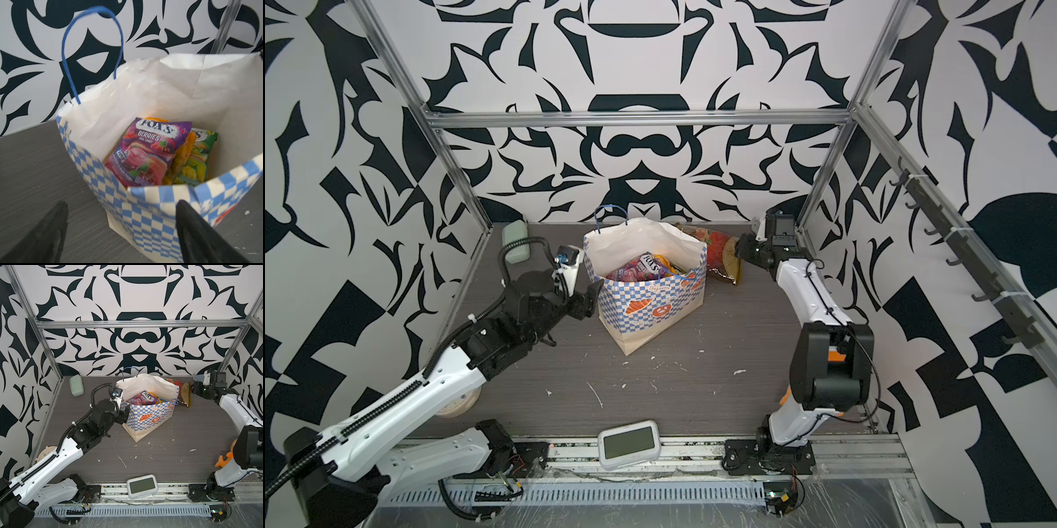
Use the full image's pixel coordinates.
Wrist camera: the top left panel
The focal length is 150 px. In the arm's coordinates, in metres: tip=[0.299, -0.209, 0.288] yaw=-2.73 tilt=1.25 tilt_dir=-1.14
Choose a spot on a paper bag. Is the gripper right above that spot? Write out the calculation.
Paper bag: pixel (154, 218)
Spot straight below the gripper: (128, 259)
Offset right in the picture ≈ 0.033 m
Offset up in the picture ≈ 0.012 m
Picture right, in the arm's axes = (cos(yaw), sin(yaw)) = (cos(-2.73), sin(-2.73)) = (-0.916, -0.400)
Picture up, in the arm's axes = (-sin(yaw), cos(yaw)) = (0.400, -0.916)
Move = offset right * picture right + offset up * picture up = 0.033 * (-0.916, -0.400) + 0.012 * (0.400, -0.916) = (-0.025, -0.024) m
New position = tip + move = (0.299, -0.209) + (-0.025, -0.024) = (0.274, -0.233) m
Distance to move = sqrt((-0.025)^2 + (-0.024)^2) = 0.035 m
Lined up (within 0.02 m)? 0.035 >= 0.02, so no
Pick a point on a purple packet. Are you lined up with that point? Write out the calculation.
Purple packet: pixel (148, 150)
Spot straight below the gripper: (128, 259)
Offset right in the picture ≈ 0.047 m
Offset up in the picture ≈ 0.135 m
Picture right, in the arm's axes = (cos(yaw), sin(yaw)) = (cos(-2.73), sin(-2.73)) = (-0.916, -0.400)
Picture up, in the arm's axes = (-sin(yaw), cos(yaw)) = (0.400, -0.916)
Move = offset right * picture right + offset up * picture up = 0.047 * (-0.916, -0.400) + 0.135 * (0.400, -0.916) = (0.011, -0.142) m
New position = tip + move = (0.299, -0.209) + (0.011, -0.142) = (0.310, -0.351) m
Distance to move = sqrt(0.011^2 + (-0.142)^2) = 0.142 m
Lined up (within 0.02 m)? 0.142 >= 0.02, so no
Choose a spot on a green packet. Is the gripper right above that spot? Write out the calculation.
Green packet: pixel (198, 163)
Spot straight below the gripper: (128, 259)
Offset right in the picture ≈ 0.151 m
Offset up in the picture ≈ 0.129 m
Picture right, in the arm's axes = (cos(yaw), sin(yaw)) = (cos(-2.73), sin(-2.73)) = (-0.916, -0.400)
Picture up, in the arm's axes = (-sin(yaw), cos(yaw)) = (0.400, -0.916)
Move = offset right * picture right + offset up * picture up = 0.151 * (-0.916, -0.400) + 0.129 * (0.400, -0.916) = (-0.087, -0.179) m
New position = tip + move = (0.299, -0.209) + (-0.087, -0.179) = (0.212, -0.388) m
Distance to move = sqrt((-0.087)^2 + (-0.179)^2) = 0.199 m
Lined up (within 0.02 m)? 0.199 >= 0.02, so no
